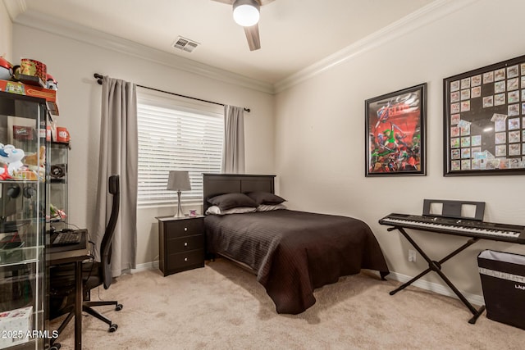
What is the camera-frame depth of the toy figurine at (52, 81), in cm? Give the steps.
Opposite edges: (50, 74), (50, 89)
Actual span across the line of sight ≈ 11.7 cm
Span in pixels = 89 - 74 = 15 px
Focal length ≈ 250 px
Depth = focal length · actual span / span in pixels = 250 · 11.7 / 15 = 195.0 cm
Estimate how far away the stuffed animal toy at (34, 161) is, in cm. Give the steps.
Opposite edges: (43, 146), (42, 181)
Actual span across the line of sight ≈ 20.0 cm
Span in pixels = √((43 - 42)² + (181 - 146)²) = 35 px
Depth = focal length · actual span / span in pixels = 250 · 20.0 / 35 = 142.9 cm
